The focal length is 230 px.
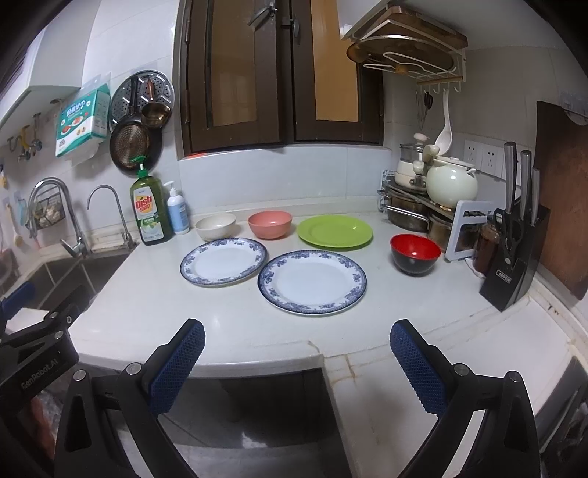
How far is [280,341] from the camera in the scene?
0.323 m

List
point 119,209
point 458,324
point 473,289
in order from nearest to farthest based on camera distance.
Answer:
point 458,324, point 473,289, point 119,209

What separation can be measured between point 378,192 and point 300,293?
496 millimetres

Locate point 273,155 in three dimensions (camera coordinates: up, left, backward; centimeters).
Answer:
(31.3, 7.5, -68.0)

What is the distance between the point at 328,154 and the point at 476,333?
662mm

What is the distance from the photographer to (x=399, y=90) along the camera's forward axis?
59.5cm

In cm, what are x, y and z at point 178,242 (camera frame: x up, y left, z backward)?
(3.3, 37.4, -64.3)

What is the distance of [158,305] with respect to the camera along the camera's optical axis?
0.388m

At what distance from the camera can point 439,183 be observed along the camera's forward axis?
18.19 inches

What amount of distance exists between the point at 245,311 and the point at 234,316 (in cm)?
2.2

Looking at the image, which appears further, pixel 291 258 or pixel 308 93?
pixel 308 93

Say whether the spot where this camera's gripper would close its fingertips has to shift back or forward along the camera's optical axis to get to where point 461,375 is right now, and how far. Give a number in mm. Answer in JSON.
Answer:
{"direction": "back", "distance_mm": 71}

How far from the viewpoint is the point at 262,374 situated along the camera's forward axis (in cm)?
29.9

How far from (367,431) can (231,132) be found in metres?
0.792

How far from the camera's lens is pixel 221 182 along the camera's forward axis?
2.280 ft

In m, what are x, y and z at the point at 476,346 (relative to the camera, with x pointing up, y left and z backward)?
(-0.155, -0.297, -0.264)

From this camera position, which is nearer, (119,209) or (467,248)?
(467,248)

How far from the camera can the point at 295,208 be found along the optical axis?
0.766 meters

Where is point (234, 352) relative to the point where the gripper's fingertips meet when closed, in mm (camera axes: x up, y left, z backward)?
(-109, 94, -174)

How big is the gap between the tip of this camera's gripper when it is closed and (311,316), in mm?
249

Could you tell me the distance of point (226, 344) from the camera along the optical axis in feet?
1.037

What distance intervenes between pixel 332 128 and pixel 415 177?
343mm

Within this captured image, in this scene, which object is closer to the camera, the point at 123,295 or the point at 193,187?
the point at 123,295

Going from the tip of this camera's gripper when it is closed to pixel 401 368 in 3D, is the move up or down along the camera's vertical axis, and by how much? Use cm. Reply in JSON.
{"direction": "down", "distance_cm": 12.4}

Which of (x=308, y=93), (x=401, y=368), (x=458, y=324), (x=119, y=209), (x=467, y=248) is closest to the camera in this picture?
(x=401, y=368)

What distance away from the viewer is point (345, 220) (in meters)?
0.697

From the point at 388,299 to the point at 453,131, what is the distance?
60.9 cm
